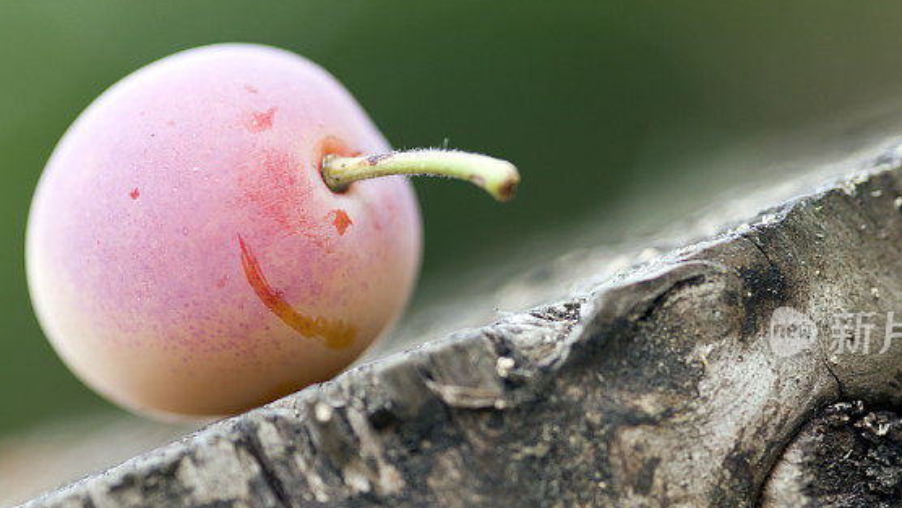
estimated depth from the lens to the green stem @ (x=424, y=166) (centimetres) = 9.9
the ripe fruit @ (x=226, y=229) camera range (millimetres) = 102
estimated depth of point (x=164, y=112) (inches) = 4.1
